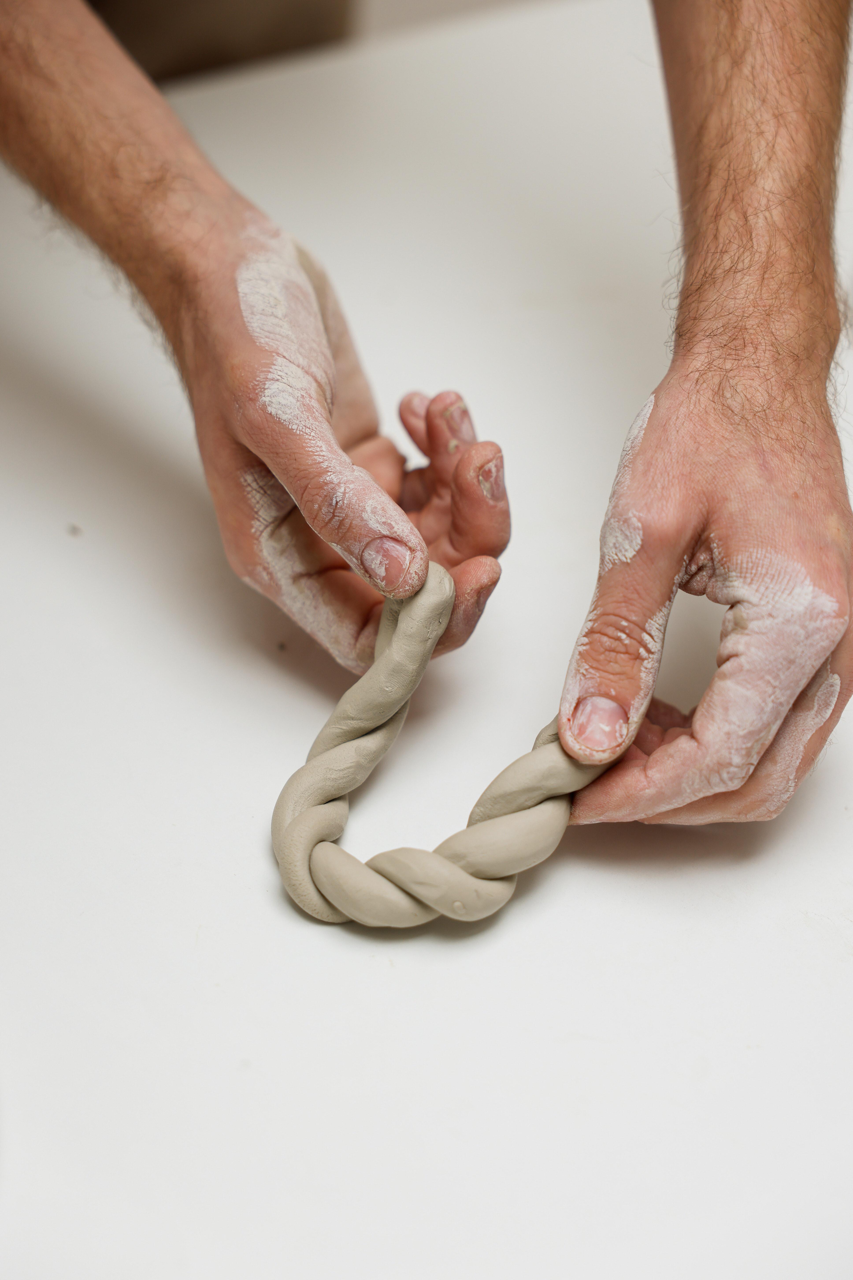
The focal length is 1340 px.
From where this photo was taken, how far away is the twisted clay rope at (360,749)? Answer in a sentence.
Measured from the camera, the twisted clay rope at (360,749) is 44.0cm away.
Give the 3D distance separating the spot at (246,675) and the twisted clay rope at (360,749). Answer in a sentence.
Measured in 3D, the distance from the spot at (246,675) to the twisted clay rope at (360,749) is 7.4cm.
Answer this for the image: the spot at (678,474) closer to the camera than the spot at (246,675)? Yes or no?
Yes.
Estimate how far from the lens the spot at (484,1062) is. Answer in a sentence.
The range from the camera to the spot at (484,1062) is 40.2cm.
